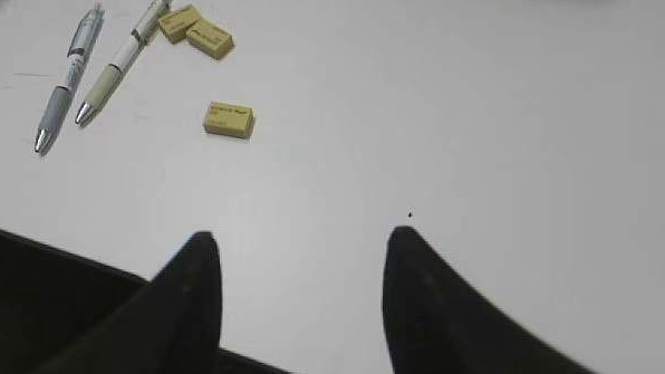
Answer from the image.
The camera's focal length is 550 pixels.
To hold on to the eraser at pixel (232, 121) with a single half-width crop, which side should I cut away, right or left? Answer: Right
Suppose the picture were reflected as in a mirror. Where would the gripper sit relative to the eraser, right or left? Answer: Left
